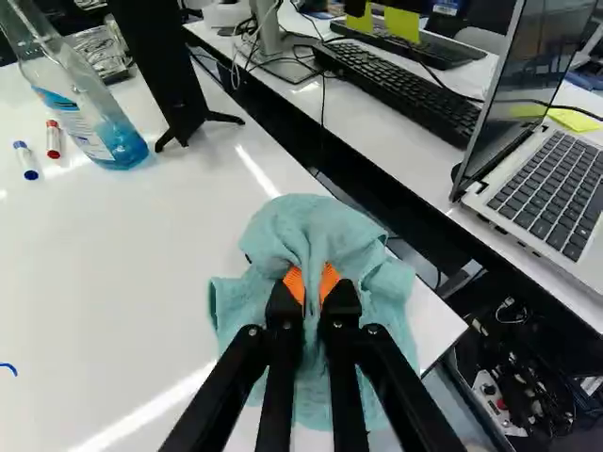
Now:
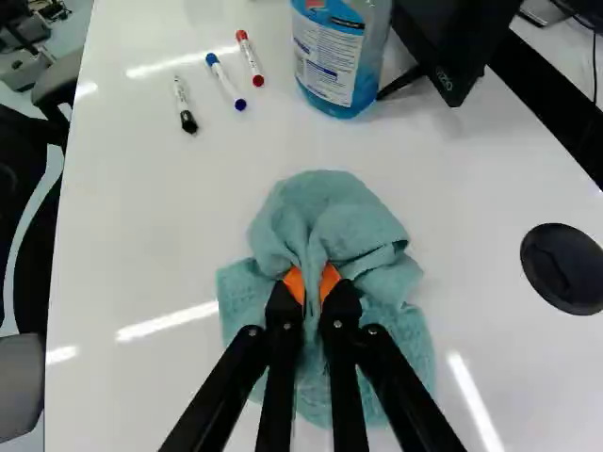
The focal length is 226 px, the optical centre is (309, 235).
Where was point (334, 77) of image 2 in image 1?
[86, 140]
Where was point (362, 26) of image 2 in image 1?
[75, 104]
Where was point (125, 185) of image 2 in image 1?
out of view
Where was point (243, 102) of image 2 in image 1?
[34, 172]
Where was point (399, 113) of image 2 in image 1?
[171, 158]
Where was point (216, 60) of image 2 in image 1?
[22, 145]
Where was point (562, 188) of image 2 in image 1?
[286, 185]
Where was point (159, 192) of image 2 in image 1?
out of view
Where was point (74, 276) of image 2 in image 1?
out of view
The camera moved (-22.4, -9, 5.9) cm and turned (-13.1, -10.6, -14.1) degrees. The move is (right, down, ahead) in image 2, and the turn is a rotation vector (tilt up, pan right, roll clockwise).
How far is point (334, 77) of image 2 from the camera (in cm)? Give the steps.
Match in image 1: (86, 140)
Lens distortion: too large to triangulate
Depth by eye ≈ 24.3 cm
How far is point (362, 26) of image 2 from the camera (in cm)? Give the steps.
Match in image 1: (75, 104)
Lens distortion: too large to triangulate
Depth by eye ≈ 19.5 cm
